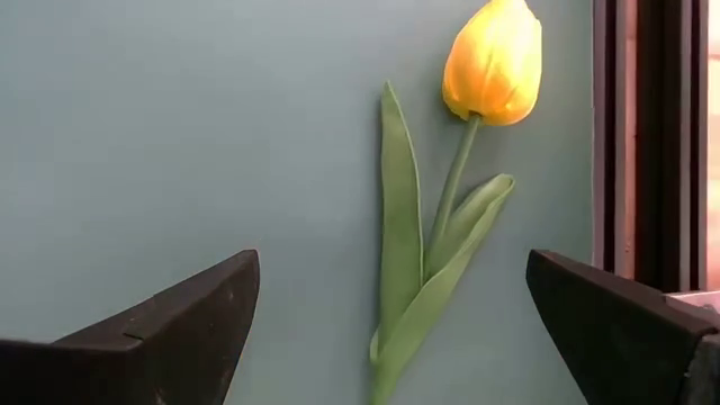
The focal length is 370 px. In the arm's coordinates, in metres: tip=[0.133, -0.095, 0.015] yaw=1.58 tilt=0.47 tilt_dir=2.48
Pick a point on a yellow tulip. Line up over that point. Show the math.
Yellow tulip: pixel (493, 66)
Spot straight below the gripper: (364, 249)
Error right in the picture ≈ 0.045 m
Error up in the picture ≈ 0.071 m
Picture right, in the arm's axes = (cos(yaw), sin(yaw)) = (cos(1.58), sin(1.58)) = (-0.009, 1.000)
Picture up, in the arm's axes = (-sin(yaw), cos(yaw)) = (-1.000, -0.009)
Move = error right · picture right + error up · picture up = 0.045 · (-0.009, 1.000) + 0.071 · (-1.000, -0.009) = (-0.071, 0.044) m
New position = tip + move = (0.133, -0.095) + (-0.071, 0.044) = (0.062, -0.051) m
Length of the move = √((-0.071)² + 0.044²) = 0.084 m
Already lined up (within 0.02 m)? 0.084 ≥ 0.02, so no
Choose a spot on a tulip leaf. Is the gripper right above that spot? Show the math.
Tulip leaf: pixel (401, 263)
Spot straight below the gripper: (364, 249)
Error right in the picture ≈ 0.014 m
Error up in the picture ≈ -0.005 m
Picture right, in the arm's axes = (cos(yaw), sin(yaw)) = (cos(1.58), sin(1.58)) = (-0.009, 1.000)
Picture up, in the arm's axes = (-sin(yaw), cos(yaw)) = (-1.000, -0.009)
Move = error right · picture right + error up · picture up = 0.014 · (-0.009, 1.000) + (-0.005) · (-1.000, -0.009) = (0.005, 0.014) m
New position = tip + move = (0.133, -0.095) + (0.005, 0.014) = (0.138, -0.081) m
Length of the move = √(0.005² + 0.014²) = 0.015 m
Lined up (within 0.02 m)? 0.015 < 0.02, so yes
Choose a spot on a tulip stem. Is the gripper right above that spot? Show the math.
Tulip stem: pixel (476, 119)
Spot straight below the gripper: (364, 249)
Error right in the picture ≈ 0.048 m
Error up in the picture ≈ 0.055 m
Picture right, in the arm's axes = (cos(yaw), sin(yaw)) = (cos(1.58), sin(1.58)) = (-0.009, 1.000)
Picture up, in the arm's axes = (-sin(yaw), cos(yaw)) = (-1.000, -0.009)
Move = error right · picture right + error up · picture up = 0.048 · (-0.009, 1.000) + 0.055 · (-1.000, -0.009) = (-0.055, 0.048) m
New position = tip + move = (0.133, -0.095) + (-0.055, 0.048) = (0.078, -0.047) m
Length of the move = √((-0.055)² + 0.048²) = 0.073 m
Lined up (within 0.02 m)? 0.073 ≥ 0.02, so no
